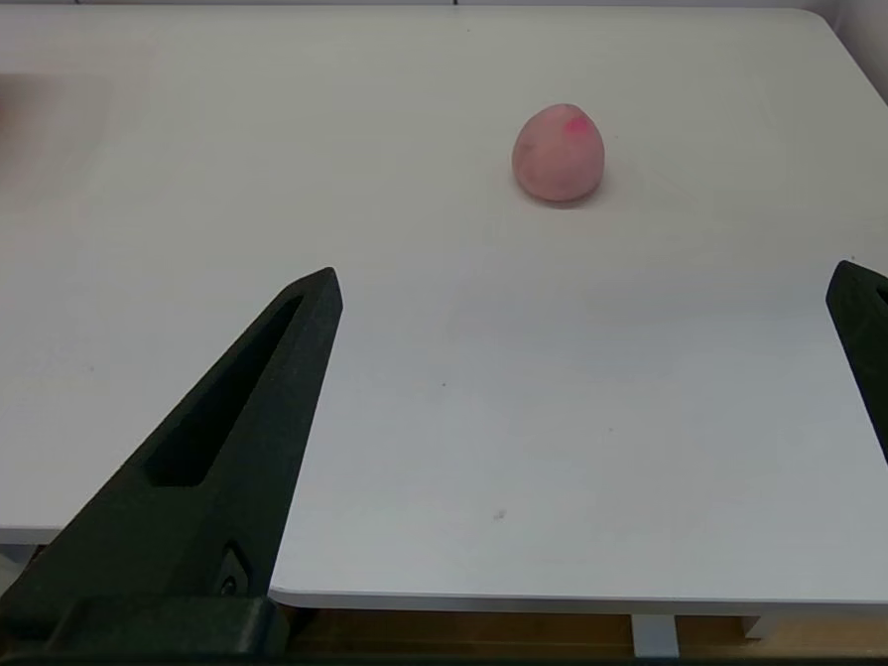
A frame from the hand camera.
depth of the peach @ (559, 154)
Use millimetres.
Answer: approx. 390 mm
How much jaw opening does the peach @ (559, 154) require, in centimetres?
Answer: approx. 5.8 cm
